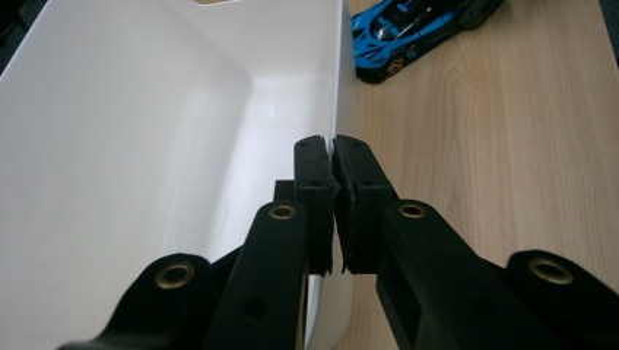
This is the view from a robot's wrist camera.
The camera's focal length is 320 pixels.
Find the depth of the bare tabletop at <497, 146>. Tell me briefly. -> The range from the camera to the bare tabletop at <497, 146> is 24.1 cm.
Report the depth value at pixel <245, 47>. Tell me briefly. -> Pixel <245, 47> is at a depth of 28.5 cm.
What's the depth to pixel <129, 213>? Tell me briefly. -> Pixel <129, 213> is at a depth of 25.0 cm.
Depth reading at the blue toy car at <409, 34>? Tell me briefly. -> Along the camera's viewing axis, the blue toy car at <409, 34> is 27.3 cm out.
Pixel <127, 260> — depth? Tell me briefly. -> The range from the camera to pixel <127, 260> is 24.2 cm.
